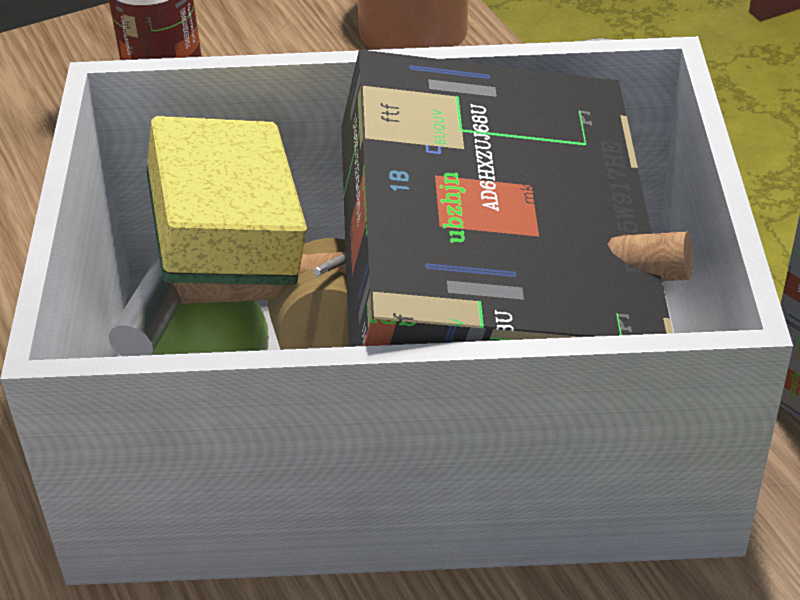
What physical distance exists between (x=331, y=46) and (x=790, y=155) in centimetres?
139.9

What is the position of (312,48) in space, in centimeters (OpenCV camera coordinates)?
(-7.1, -20.3, 119.3)

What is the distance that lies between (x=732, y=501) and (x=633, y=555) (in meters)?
0.067

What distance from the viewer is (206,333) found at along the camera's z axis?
873mm

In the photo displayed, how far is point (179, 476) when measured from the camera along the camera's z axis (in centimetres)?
76.3

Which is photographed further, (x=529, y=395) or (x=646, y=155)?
(x=646, y=155)

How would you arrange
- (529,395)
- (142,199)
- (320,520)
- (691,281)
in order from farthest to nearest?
(142,199)
(691,281)
(320,520)
(529,395)

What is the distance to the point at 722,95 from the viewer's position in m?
2.531

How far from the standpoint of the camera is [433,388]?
723mm

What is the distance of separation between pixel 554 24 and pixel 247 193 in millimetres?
1970

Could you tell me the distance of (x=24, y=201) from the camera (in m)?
1.066

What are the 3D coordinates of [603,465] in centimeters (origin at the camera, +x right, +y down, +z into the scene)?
(10.6, 8.6, 76.8)

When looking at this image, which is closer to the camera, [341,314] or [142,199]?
[341,314]

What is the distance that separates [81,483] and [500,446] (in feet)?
0.712

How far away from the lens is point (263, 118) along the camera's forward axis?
914 mm

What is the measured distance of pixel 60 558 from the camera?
80.9 centimetres

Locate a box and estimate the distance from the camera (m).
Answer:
(489,206), 0.770 m

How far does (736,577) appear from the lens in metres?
0.818
